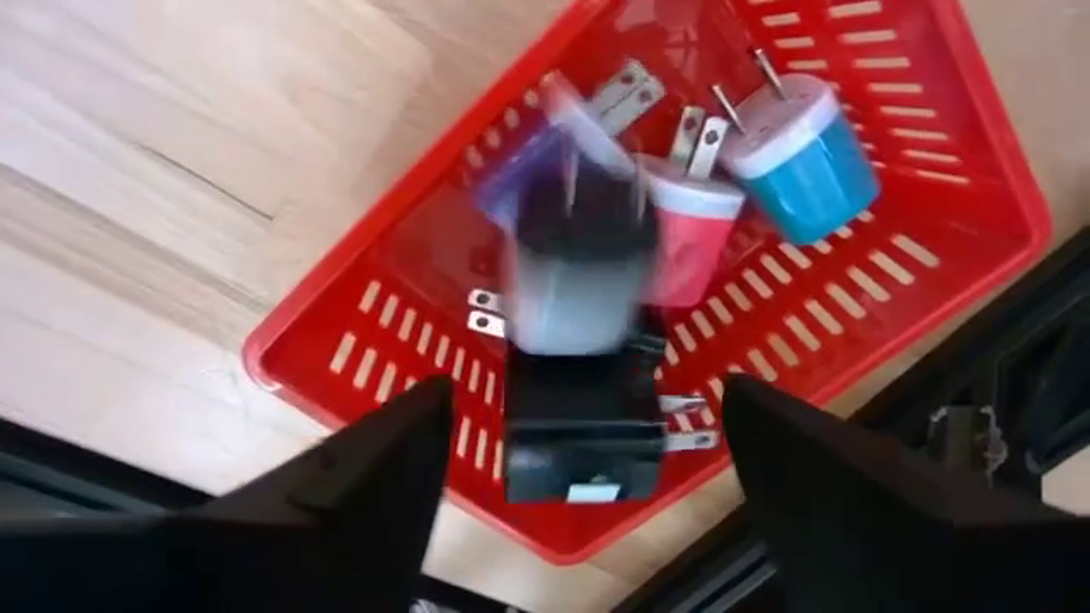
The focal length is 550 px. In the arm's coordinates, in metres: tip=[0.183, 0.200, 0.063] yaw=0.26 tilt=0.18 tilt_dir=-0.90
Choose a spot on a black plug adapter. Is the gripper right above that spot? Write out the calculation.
Black plug adapter: pixel (583, 446)
Where the gripper would land: (585, 353)
Offset right in the image: about -0.002 m
Offset up in the image: about -0.015 m
Image right, in the arm's axes = (cos(yaw), sin(yaw)) = (cos(0.26), sin(0.26)) = (0.966, 0.257)
Image up, in the arm's axes = (-sin(yaw), cos(yaw)) = (-0.257, 0.966)
Move = offset right * image right + offset up * image up = -0.002 * (0.966, 0.257) + (-0.015) * (-0.257, 0.966) = (0.002, -0.015) m
New position = tip + move = (0.183, 0.200) + (0.002, -0.015) = (0.185, 0.185) m
Length of the move = sqrt(0.002^2 + (-0.015)^2) = 0.015 m
Lined up (within 0.02 m)? 0.015 < 0.02, so yes
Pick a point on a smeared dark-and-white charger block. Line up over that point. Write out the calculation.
Smeared dark-and-white charger block: pixel (578, 274)
Where the gripper would land: (585, 353)
Offset right in the image: about -0.002 m
Offset up in the image: about 0.019 m
Image right, in the arm's axes = (cos(yaw), sin(yaw)) = (cos(0.26), sin(0.26)) = (0.966, 0.257)
Image up, in the arm's axes = (-sin(yaw), cos(yaw)) = (-0.257, 0.966)
Move = offset right * image right + offset up * image up = -0.002 * (0.966, 0.257) + 0.019 * (-0.257, 0.966) = (-0.007, 0.018) m
New position = tip + move = (0.183, 0.200) + (-0.007, 0.018) = (0.176, 0.218) m
Length of the move = sqrt((-0.007)^2 + 0.018^2) = 0.019 m
Lined up to begin with (within 0.02 m)? 0.019 < 0.02, so yes
